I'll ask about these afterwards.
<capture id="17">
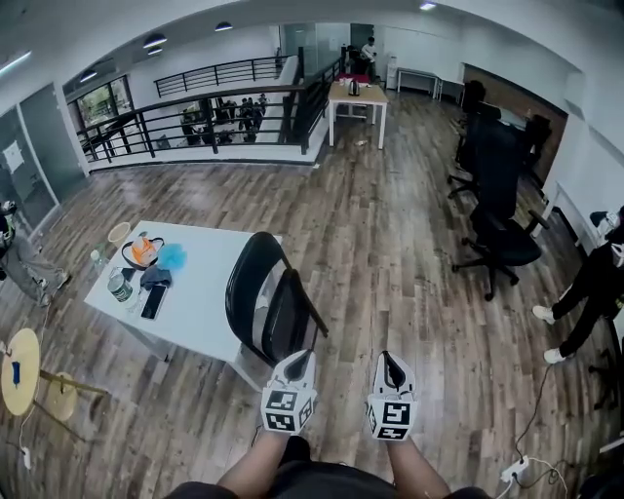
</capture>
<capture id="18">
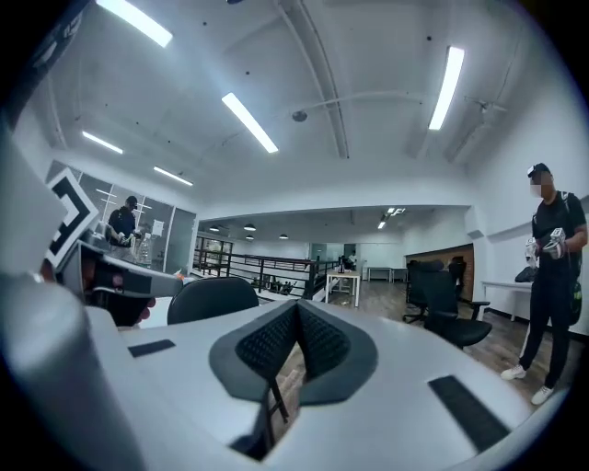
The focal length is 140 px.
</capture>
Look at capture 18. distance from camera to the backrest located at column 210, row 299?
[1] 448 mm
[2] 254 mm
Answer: 1
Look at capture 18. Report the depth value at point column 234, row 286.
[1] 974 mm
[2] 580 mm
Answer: 2
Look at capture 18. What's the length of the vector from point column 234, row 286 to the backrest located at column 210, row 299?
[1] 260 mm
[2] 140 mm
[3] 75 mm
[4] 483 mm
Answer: 2
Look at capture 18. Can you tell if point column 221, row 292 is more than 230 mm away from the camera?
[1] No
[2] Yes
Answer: 2
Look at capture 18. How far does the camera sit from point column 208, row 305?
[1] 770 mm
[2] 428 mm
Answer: 2
